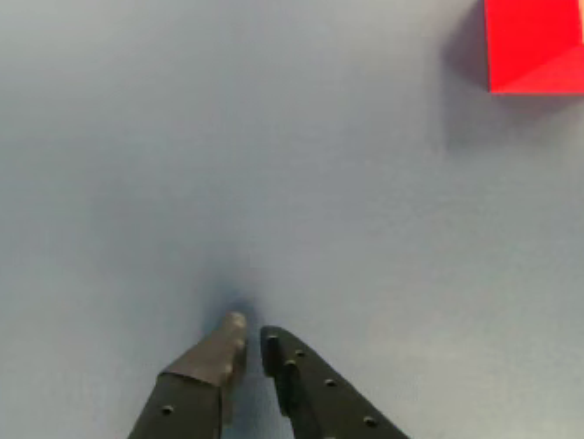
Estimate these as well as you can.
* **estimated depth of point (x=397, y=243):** 5.7 inches.
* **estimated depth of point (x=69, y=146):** 5.1 inches.
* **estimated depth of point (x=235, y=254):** 5.4 inches.
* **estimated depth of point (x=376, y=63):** 5.8 inches.
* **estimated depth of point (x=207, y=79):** 5.4 inches.
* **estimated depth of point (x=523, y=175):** 6.0 inches.
